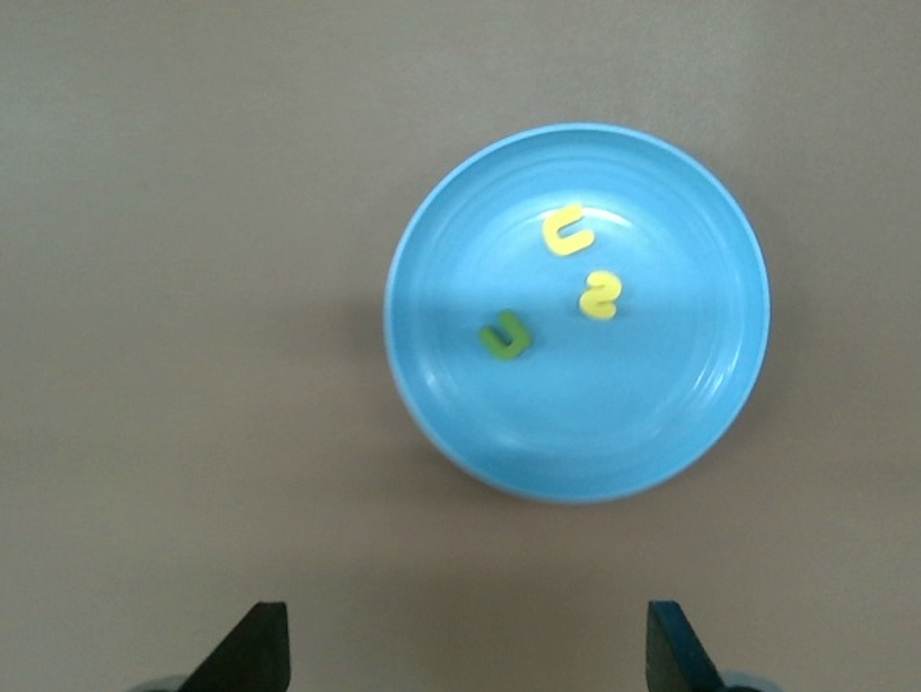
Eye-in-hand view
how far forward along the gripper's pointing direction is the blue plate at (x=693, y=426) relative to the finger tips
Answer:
17.0 centimetres
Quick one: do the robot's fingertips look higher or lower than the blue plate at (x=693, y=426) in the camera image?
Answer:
Lower
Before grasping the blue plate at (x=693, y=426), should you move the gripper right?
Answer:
Yep
